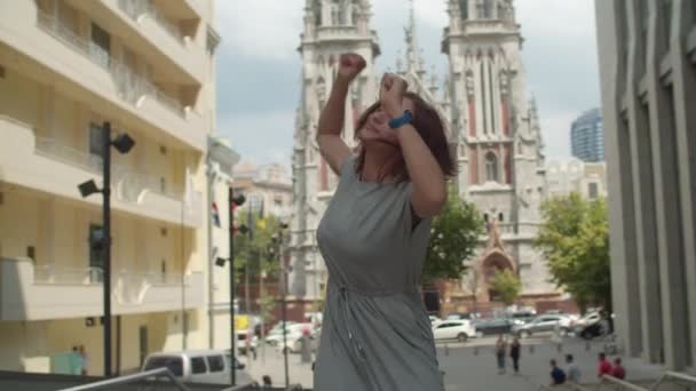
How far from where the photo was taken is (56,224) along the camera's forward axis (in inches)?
853

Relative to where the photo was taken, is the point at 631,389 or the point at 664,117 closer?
the point at 631,389

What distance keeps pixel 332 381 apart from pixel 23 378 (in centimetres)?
804

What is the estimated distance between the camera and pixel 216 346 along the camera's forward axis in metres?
34.5

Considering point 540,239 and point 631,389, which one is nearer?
point 631,389

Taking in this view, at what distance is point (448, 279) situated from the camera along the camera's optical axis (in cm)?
6962

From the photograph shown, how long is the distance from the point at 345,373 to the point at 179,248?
90.4 ft

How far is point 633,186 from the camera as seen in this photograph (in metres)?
26.4

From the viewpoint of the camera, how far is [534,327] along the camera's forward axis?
5762 centimetres

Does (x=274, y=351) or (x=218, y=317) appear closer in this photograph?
(x=218, y=317)

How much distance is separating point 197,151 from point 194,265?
12.8 ft

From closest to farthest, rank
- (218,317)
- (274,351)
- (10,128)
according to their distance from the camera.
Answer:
1. (10,128)
2. (218,317)
3. (274,351)

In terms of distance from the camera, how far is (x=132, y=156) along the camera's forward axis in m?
26.4

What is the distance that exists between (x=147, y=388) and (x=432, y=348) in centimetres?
405

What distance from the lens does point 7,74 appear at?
1941 cm

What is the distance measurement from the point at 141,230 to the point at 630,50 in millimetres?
15107

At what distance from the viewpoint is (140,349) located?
2795cm

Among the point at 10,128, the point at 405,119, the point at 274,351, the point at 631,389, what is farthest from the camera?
the point at 274,351

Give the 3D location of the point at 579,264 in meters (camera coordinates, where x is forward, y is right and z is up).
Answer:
(53.22, 13.52, -4.04)

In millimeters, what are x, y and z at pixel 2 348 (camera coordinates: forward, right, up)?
(19062, -7208, -3192)

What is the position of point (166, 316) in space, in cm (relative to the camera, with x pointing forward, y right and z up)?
(2922, -581, -387)

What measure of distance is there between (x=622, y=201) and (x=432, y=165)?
83.2 feet

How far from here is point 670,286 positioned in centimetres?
2164
